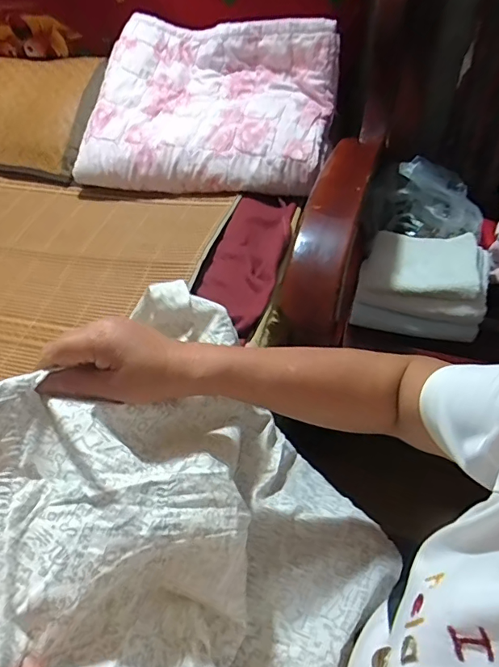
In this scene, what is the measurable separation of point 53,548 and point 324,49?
2.816 ft

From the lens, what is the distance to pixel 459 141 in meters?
1.027

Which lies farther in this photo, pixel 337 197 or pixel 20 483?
pixel 337 197

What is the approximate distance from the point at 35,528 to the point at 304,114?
2.416ft

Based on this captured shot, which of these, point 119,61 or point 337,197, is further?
point 119,61

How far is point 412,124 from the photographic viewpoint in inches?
39.56

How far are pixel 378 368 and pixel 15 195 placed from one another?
2.624 feet

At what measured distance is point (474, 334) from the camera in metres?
0.721

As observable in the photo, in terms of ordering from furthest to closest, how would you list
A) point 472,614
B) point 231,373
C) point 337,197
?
point 337,197, point 231,373, point 472,614

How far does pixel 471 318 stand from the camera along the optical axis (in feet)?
2.305

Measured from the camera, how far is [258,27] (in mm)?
861

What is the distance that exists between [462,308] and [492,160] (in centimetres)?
55.1

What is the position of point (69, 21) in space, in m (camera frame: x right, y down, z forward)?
(-0.396, -0.684, 1.028)

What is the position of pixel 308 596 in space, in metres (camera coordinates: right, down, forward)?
(0.058, 0.255, 0.468)

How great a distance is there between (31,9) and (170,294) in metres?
0.927

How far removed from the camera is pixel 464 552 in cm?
33.2

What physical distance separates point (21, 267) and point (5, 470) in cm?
51.7

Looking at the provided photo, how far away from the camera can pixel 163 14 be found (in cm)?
94.1

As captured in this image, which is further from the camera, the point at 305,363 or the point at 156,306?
the point at 156,306

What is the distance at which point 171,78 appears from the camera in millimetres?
898

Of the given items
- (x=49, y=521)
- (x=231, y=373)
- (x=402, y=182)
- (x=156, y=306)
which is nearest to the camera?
(x=49, y=521)

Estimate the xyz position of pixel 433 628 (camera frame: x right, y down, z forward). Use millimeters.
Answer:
(111, 179, 291)

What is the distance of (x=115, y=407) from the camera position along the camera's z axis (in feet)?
1.333
